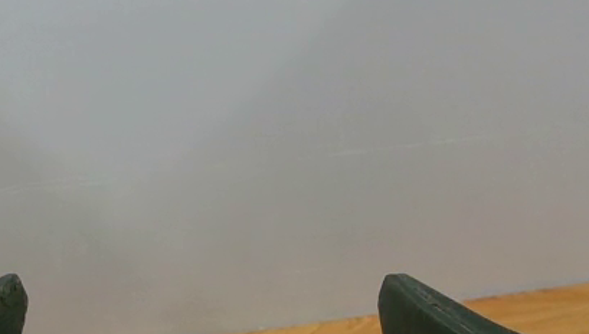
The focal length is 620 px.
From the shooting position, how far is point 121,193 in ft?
1.967

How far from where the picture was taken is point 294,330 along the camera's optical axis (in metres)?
0.751

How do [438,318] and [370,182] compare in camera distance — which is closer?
[438,318]

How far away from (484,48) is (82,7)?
0.376 m

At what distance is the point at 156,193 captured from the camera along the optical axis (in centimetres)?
61.0

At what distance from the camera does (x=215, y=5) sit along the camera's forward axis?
533 mm

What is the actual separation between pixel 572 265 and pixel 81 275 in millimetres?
606

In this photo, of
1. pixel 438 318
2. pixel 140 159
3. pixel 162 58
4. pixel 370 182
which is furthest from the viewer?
pixel 370 182

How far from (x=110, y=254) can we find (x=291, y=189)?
202mm

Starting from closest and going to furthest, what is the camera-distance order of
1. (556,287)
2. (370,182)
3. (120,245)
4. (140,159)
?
(140,159)
(120,245)
(370,182)
(556,287)

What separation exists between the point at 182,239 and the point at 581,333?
1.596 feet

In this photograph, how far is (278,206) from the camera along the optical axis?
661 millimetres

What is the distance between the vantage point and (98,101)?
0.545 metres

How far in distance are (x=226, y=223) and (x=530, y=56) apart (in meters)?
0.343

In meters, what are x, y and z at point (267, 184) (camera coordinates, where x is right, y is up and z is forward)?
(-0.030, -0.019, 0.643)

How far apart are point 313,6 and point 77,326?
0.427 metres

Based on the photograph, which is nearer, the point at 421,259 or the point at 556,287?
the point at 421,259

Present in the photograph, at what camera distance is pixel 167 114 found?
22.48 inches

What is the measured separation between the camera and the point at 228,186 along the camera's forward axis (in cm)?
63.0

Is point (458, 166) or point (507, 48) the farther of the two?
point (458, 166)

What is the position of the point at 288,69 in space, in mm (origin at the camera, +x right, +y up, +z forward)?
(-7, 89, 583)

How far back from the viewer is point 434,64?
0.623m

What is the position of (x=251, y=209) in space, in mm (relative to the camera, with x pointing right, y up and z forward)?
(-47, -45, 652)
